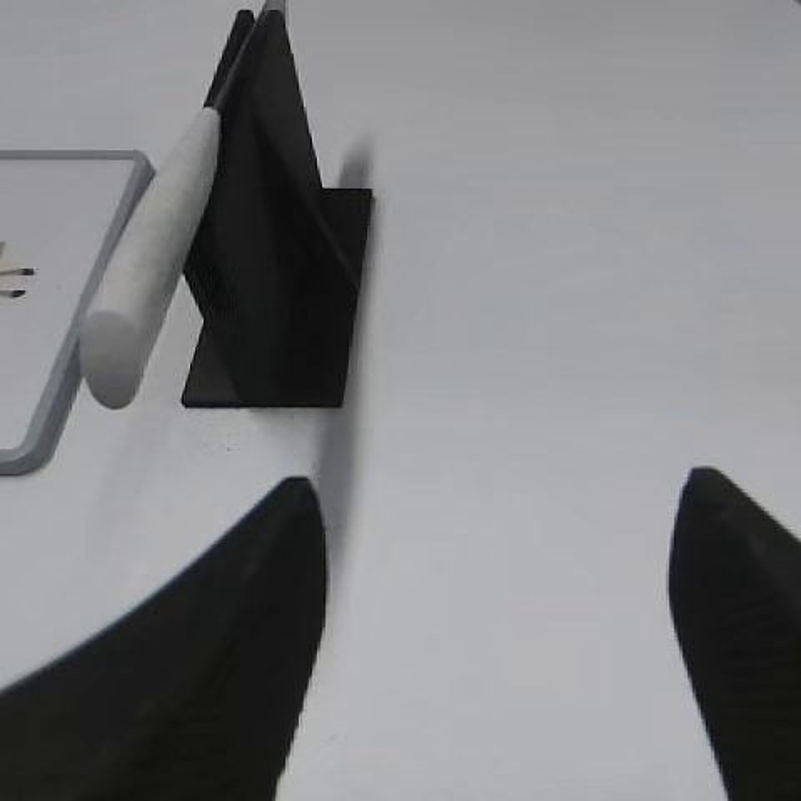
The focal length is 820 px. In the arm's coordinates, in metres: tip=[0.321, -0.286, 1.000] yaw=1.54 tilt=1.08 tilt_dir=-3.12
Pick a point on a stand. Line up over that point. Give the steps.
Stand: pixel (282, 251)
Spot straight below the gripper: below the image
Error right in the image ≈ -0.117 m
Error up in the image ≈ 0.233 m
Image right, in the arm's axes = (cos(yaw), sin(yaw)) = (cos(1.54), sin(1.54)) = (0.031, 1.000)
Image up, in the arm's axes = (-sin(yaw), cos(yaw)) = (-1.000, 0.031)
Move = error right × image right + error up × image up = -0.117 × (0.031, 1.000) + 0.233 × (-1.000, 0.031) = (-0.237, -0.110) m
Goal = tip + move = (0.321, -0.286) + (-0.237, -0.110) = (0.084, -0.396) m
Distance to move = √((-0.237)² + (-0.110)²) = 0.261 m
Lined up already (within 0.02 m)? 0.261 ≥ 0.02, so no
